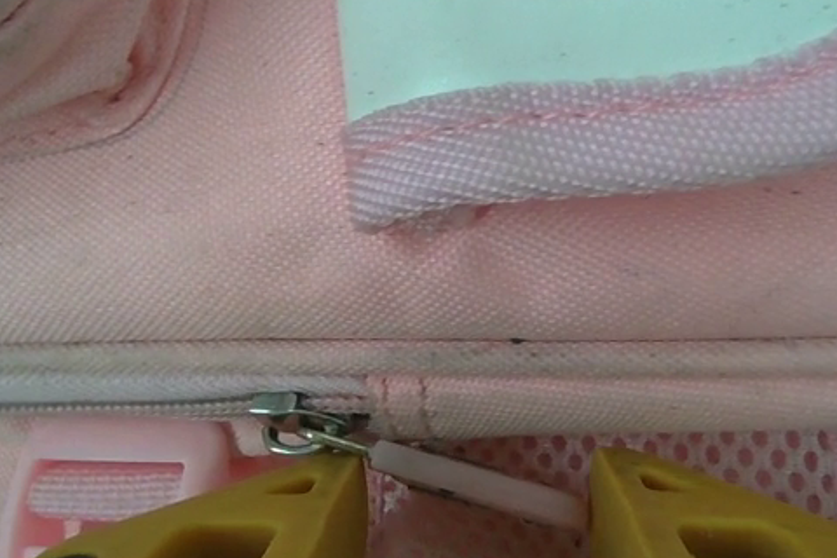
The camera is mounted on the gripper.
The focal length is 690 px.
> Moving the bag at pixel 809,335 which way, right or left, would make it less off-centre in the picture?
Left
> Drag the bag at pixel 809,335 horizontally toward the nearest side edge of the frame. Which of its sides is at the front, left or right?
Right
